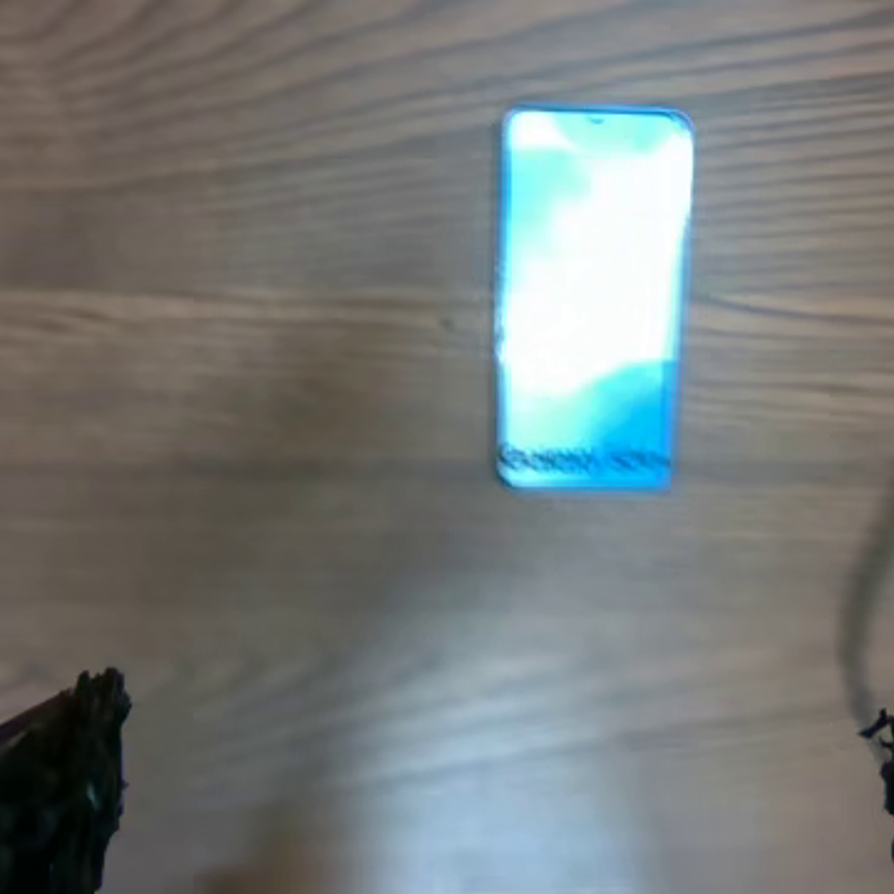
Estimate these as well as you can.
**Question:** Range to the phone at (597, 162), in centimetres? Return JSON.
**Answer:** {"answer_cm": 32.6}

**Question:** What's the left-right and up-down distance between where the gripper is pointing and the phone at (597, 162), in centimetres? Return JSON. Positive means left and down.
**Answer:** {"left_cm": -3.4, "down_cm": -3.2}

